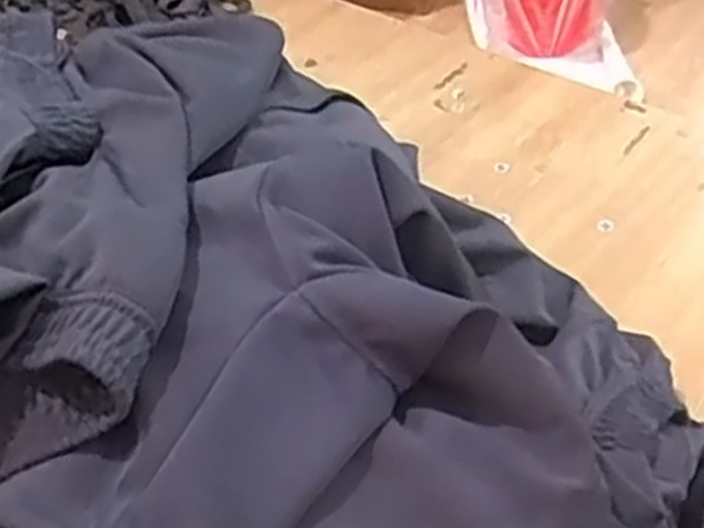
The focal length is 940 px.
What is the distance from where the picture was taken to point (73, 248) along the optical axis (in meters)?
0.398

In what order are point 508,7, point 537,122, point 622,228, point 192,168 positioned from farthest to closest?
point 508,7 → point 537,122 → point 622,228 → point 192,168

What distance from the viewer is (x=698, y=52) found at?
0.874 m

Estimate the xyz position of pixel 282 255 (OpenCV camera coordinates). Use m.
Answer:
(-0.029, -0.004, 0.413)

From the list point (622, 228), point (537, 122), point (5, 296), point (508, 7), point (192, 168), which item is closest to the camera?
point (5, 296)

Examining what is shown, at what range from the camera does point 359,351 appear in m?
0.399

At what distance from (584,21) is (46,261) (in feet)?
2.120

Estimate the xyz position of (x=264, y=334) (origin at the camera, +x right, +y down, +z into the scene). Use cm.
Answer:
(-3.5, 2.8, 39.2)

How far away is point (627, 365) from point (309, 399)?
20.8 centimetres

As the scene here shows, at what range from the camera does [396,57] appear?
0.880m

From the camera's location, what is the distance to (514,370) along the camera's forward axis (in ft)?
1.297

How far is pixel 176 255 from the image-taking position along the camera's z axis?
1.347ft

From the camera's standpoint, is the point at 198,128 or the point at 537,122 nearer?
the point at 198,128

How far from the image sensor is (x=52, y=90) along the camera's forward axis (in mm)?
503

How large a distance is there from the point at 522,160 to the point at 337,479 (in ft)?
1.395

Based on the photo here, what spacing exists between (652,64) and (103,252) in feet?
2.100

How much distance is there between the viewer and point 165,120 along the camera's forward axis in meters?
0.477

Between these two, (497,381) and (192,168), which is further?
(192,168)

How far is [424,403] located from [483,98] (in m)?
0.451

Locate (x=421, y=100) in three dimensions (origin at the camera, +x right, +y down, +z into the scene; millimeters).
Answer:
(61, -145, 827)

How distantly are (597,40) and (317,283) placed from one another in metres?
0.605

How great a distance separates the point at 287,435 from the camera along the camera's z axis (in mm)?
382

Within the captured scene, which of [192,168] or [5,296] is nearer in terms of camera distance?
[5,296]
